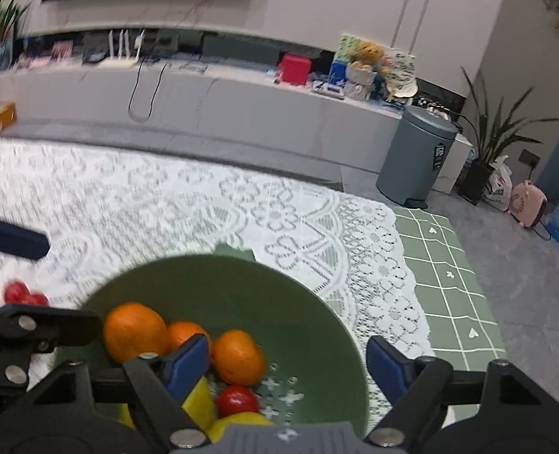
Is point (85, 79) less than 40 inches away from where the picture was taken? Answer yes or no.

no

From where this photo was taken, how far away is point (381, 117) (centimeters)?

145.1

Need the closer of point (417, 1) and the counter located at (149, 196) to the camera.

counter located at (149, 196)

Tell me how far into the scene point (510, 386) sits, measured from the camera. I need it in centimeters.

6.4

